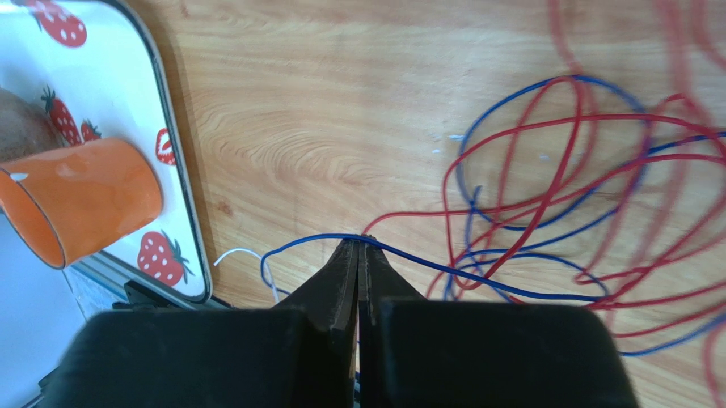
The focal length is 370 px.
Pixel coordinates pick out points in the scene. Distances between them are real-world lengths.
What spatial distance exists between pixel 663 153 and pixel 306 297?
0.144 m

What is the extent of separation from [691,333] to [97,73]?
41.6 cm

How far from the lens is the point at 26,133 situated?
339 millimetres

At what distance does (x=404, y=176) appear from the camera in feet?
0.648

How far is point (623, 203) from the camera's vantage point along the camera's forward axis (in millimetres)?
150

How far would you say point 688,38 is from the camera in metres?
0.120

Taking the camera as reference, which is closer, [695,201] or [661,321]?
[695,201]

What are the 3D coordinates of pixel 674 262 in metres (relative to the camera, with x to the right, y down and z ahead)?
(0.131, 0.025, 0.150)

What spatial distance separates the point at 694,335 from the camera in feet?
0.519

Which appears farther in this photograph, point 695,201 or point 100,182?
point 100,182

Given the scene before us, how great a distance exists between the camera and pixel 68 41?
296mm

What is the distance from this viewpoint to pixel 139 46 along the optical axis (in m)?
0.247

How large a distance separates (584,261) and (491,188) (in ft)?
0.176

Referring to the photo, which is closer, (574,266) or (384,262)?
(384,262)

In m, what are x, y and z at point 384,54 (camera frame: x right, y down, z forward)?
(0.012, -0.071, 0.174)

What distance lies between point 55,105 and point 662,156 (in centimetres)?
47.3

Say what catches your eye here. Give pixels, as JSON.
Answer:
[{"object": "blue cable", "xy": [401, 253]}]

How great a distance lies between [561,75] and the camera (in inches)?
5.60
